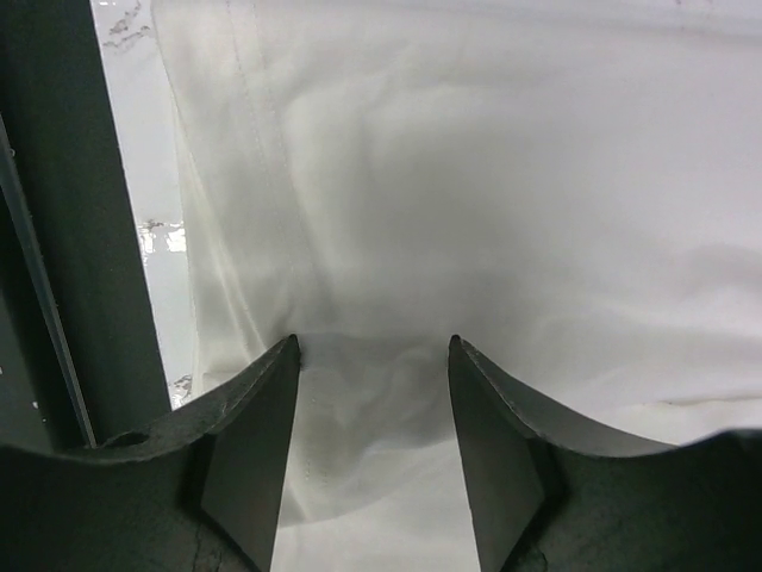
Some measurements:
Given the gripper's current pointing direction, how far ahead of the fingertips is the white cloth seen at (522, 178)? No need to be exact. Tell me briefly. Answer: Around 4 centimeters to go.
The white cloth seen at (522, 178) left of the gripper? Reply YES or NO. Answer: NO
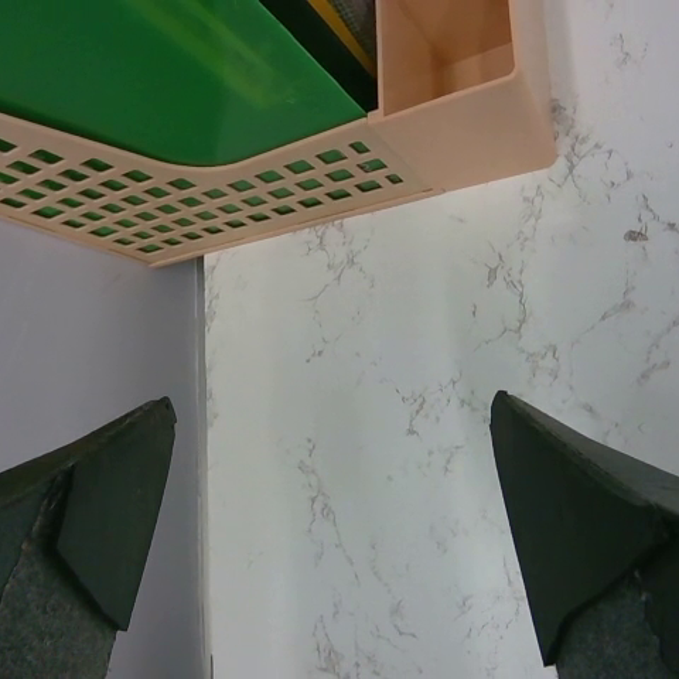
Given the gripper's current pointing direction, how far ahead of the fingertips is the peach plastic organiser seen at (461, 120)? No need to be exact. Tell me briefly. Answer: Around 16 centimeters to go.
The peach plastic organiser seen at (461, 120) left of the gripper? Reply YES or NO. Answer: NO
